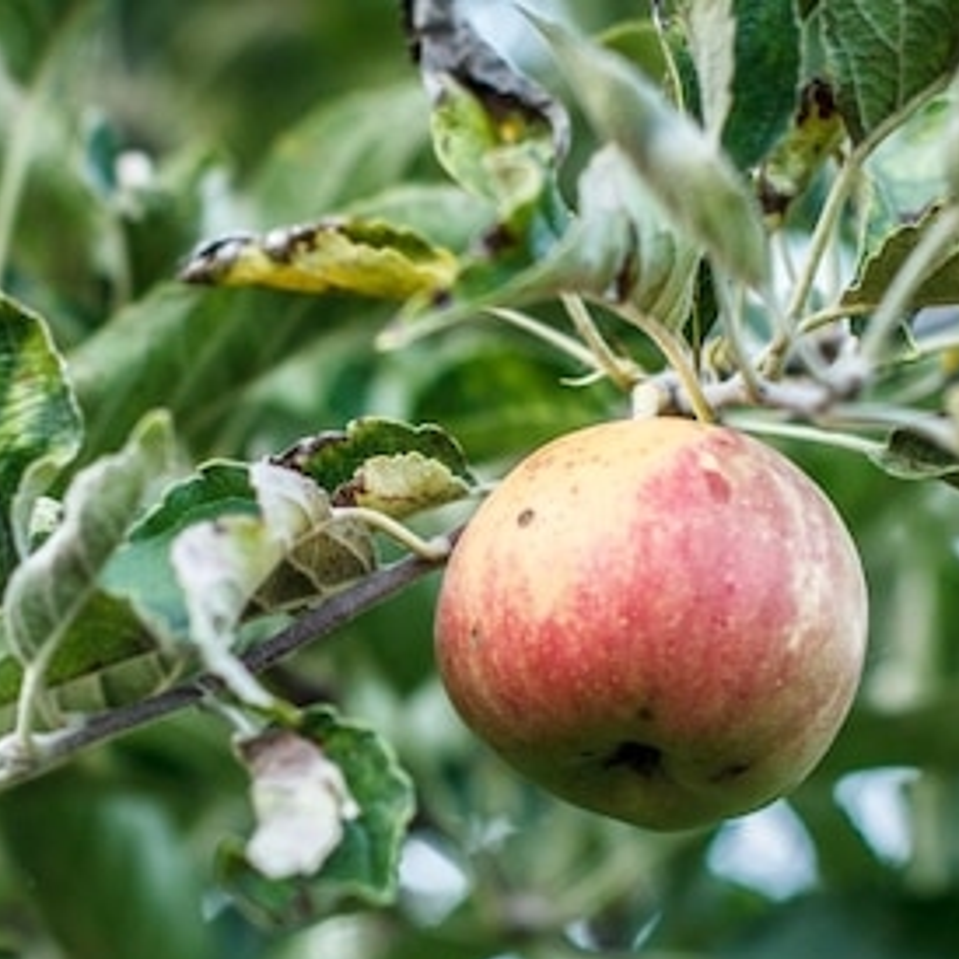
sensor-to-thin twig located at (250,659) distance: 576 millimeters
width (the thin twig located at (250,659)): 4 millimeters
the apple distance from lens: 561 millimeters
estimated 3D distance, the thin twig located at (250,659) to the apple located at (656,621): 66 millimeters
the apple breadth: 68 millimeters
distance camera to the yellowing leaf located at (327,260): 587 millimeters
